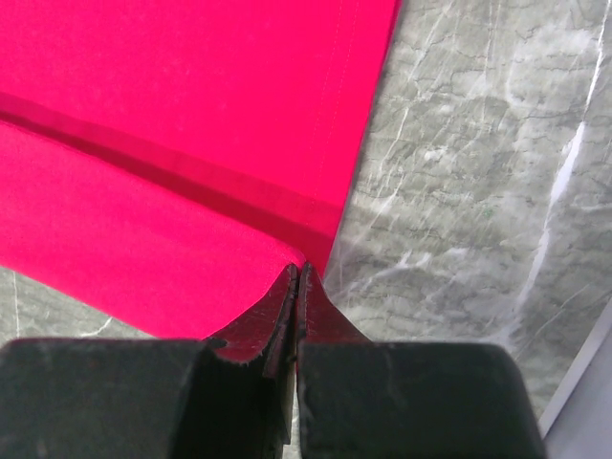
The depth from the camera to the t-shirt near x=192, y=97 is 179 mm.
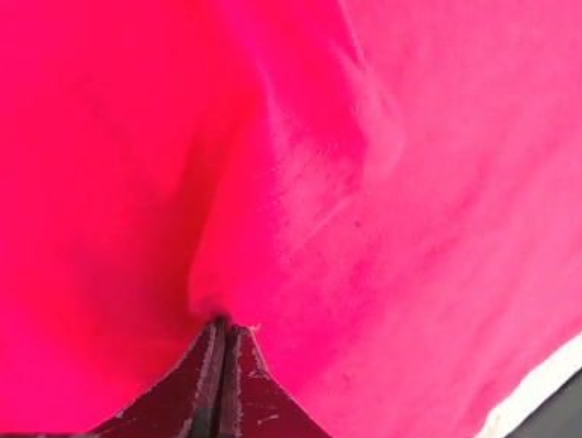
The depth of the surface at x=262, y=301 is 197 mm.
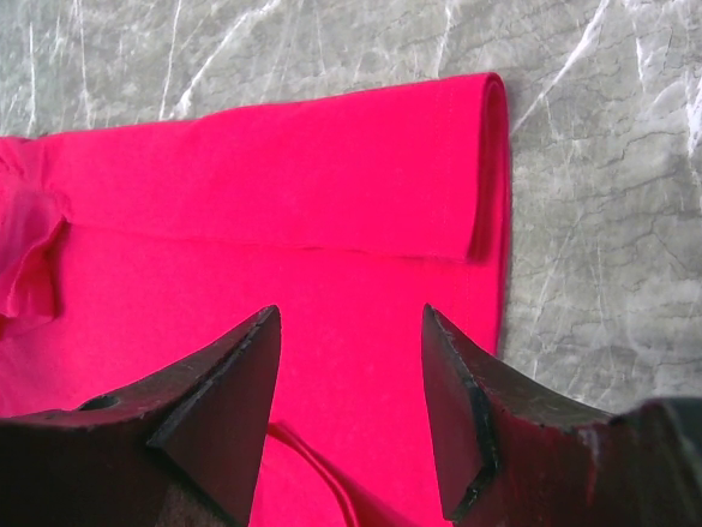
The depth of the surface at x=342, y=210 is 248 mm.
